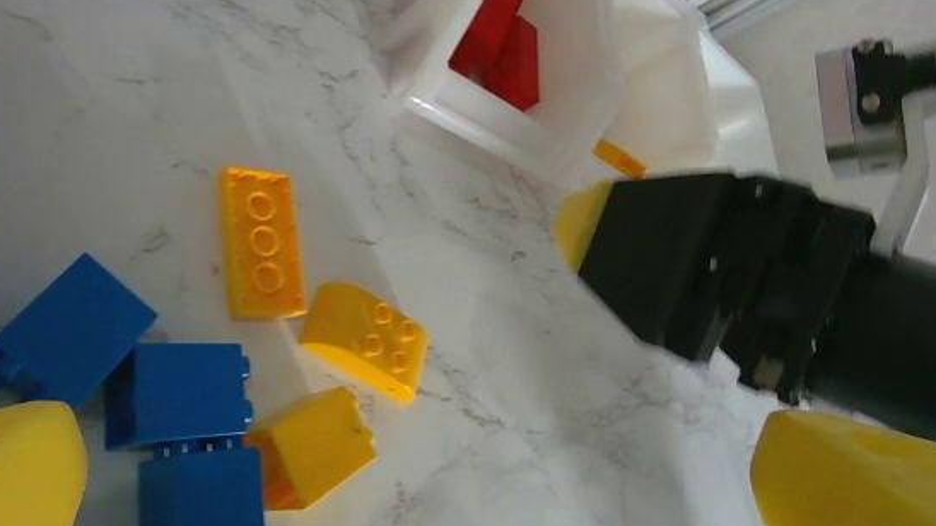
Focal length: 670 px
Q: Across the image, toward the yellow lego at pixel (263, 265), which way does the red lego at pixel (513, 74) need to go? Left or right?
A: right
B: left
A: B
Q: i'm wondering: would 10 centimeters forward take the fingertips past the yellow lego at pixel (263, 265)?
A: Yes
B: No
A: B
Q: Assuming the red lego at pixel (513, 74) stays put, should the yellow brick at pixel (354, 330) be carried down or up in the picture to reach it?
A: down
B: up
A: B
